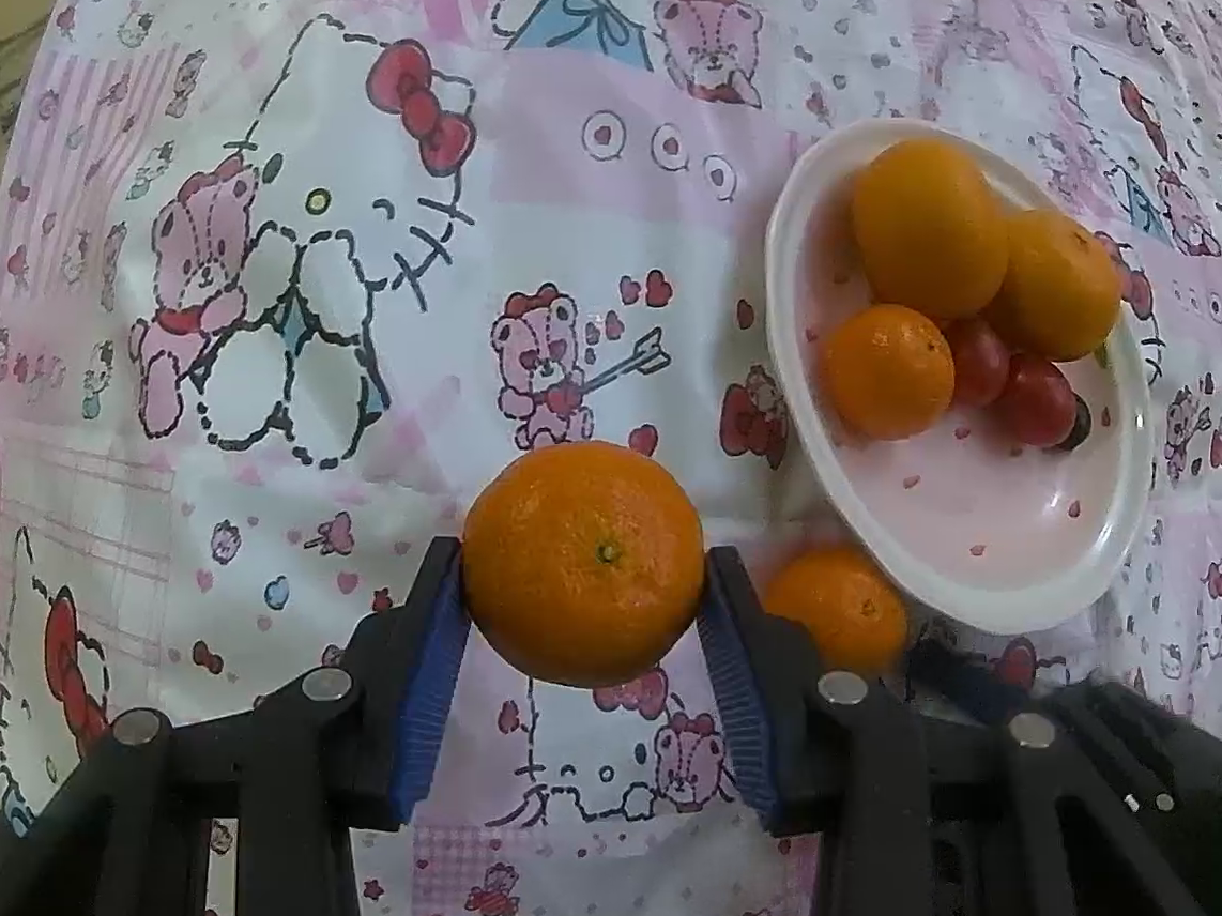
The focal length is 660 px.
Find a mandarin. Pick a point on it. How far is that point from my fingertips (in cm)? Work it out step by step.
Where the fingertips would meet: pixel (580, 566), depth ≈ 13.1 cm
Mandarin: pixel (584, 565), depth ≈ 9.9 cm
Ahead = object depth - fingertip depth = 9.9 - 13.1 = -3.2 cm
Right of the fingertips ≈ 0.1 cm
Down from the fingertips ≈ -0.9 cm
Total distance = sqrt(ahead^2 + right^2 + down^2) = sqrt((-3.2)^2 + 0.1^2 + (-0.9)^2) = 3.3 cm
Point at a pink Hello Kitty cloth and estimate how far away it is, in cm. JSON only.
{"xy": [320, 223], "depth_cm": 16.4}
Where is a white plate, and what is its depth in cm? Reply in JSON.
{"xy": [986, 554], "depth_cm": 19.6}
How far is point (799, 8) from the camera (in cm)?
23.4
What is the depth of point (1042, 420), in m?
0.201
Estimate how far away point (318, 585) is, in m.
0.152
